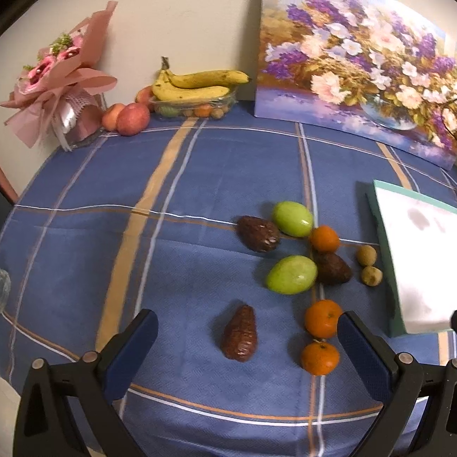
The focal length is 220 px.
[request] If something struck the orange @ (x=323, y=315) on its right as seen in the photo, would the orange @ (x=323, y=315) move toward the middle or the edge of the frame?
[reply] the middle
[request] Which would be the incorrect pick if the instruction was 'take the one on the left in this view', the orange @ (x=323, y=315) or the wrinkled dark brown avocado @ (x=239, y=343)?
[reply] the orange
